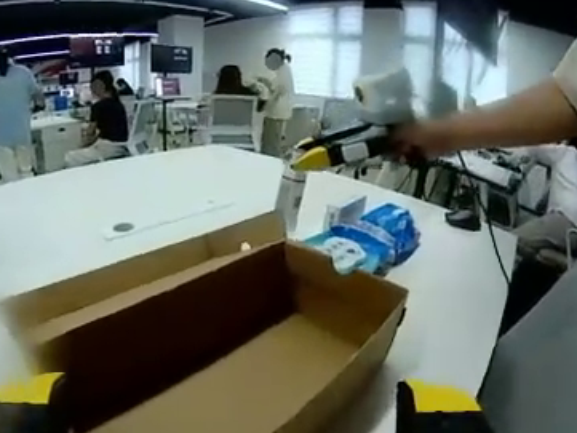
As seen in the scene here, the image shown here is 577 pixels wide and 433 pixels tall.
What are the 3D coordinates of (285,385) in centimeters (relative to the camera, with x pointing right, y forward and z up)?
(0.1, 28.6, -15.7)

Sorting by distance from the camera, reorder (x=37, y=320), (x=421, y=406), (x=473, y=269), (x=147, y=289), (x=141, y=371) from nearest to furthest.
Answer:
(x=421, y=406) < (x=141, y=371) < (x=37, y=320) < (x=147, y=289) < (x=473, y=269)

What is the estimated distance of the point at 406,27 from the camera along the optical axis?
3969mm

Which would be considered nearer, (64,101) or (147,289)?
(147,289)

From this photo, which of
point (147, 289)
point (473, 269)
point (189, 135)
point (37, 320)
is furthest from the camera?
point (189, 135)

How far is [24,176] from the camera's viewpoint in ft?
7.01

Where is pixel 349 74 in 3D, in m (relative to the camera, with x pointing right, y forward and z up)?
(0.949, 4.614, 2.078)

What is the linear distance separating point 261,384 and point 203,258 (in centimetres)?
23.3

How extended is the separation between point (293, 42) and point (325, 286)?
5450 millimetres

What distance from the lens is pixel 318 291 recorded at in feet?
1.19

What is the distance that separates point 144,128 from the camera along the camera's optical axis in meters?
2.67

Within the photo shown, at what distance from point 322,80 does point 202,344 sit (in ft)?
16.68

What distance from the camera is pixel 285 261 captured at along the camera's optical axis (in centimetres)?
38.0

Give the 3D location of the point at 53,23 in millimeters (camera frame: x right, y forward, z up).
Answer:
(-3912, 4085, 3491)

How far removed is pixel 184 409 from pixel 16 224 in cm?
56.8

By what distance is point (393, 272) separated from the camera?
51.0 cm

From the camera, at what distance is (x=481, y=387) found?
30.4 cm

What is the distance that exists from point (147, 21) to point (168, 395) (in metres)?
6.77

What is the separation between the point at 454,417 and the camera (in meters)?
0.08

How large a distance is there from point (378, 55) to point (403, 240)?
4574 mm

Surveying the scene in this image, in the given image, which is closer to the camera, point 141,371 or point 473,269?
point 141,371

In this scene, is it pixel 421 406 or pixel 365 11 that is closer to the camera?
pixel 421 406

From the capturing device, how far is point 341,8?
4.41 m
